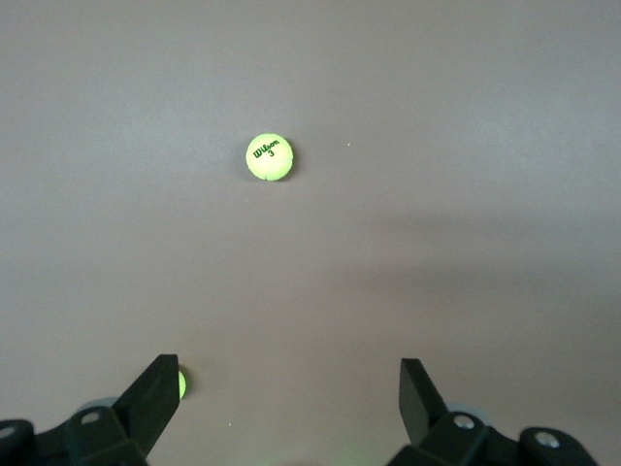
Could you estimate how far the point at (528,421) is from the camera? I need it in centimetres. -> 66 centimetres
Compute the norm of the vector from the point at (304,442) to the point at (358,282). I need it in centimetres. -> 31 centimetres
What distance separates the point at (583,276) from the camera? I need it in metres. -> 0.62 metres
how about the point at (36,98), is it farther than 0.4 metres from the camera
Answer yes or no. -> yes
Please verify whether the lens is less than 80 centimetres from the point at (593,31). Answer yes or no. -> yes
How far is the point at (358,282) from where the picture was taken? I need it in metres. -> 0.62 metres
